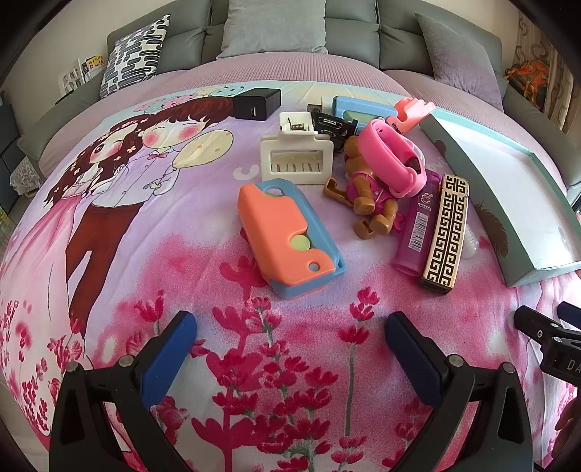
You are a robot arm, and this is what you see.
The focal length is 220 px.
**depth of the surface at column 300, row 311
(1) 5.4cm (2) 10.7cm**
(2) 10.7cm

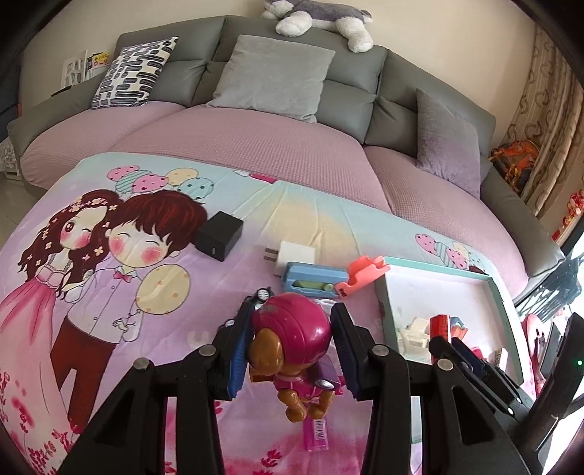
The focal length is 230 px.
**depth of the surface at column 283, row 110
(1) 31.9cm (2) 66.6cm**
(2) 66.6cm

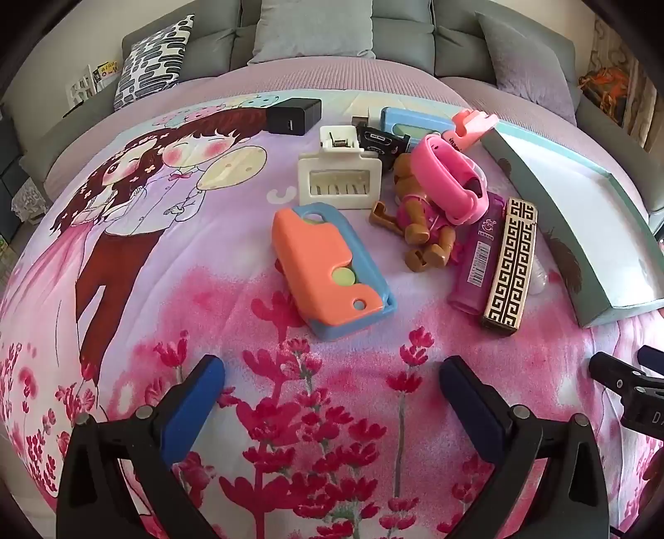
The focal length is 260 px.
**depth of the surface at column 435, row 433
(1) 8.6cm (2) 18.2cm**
(1) 8.6cm

